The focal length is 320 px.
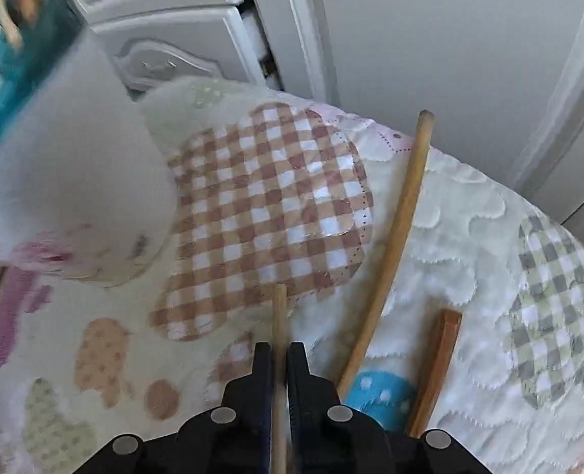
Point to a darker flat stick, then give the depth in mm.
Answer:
[438,366], 111 mm

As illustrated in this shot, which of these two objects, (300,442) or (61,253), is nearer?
(300,442)

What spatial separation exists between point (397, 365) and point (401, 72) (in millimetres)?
309

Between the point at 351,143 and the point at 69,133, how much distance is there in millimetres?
134

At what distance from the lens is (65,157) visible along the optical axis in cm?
8.6

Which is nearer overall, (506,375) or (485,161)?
(506,375)

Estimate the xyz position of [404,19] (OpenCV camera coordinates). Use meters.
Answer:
(0.110, -0.212, 0.235)

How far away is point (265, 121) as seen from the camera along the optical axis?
0.600 feet

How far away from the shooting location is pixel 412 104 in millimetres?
332

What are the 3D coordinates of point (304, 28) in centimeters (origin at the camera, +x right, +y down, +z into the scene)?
(1.9, -25.3, 32.0)

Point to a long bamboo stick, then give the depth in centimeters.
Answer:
(397, 238), 13.7 centimeters

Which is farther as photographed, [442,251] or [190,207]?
[190,207]

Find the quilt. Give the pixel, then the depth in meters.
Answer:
(448, 228), 0.136 meters

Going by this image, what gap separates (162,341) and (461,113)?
13.85 inches

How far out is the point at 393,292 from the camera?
0.131 metres

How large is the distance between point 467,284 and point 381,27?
27.2 cm

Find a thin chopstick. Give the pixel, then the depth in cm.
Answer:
(279, 320), 13.2 cm

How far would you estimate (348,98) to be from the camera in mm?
393

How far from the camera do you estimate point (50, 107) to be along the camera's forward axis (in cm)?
7.1

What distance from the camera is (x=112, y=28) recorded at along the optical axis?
1.415 feet

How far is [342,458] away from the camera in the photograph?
0.059 m
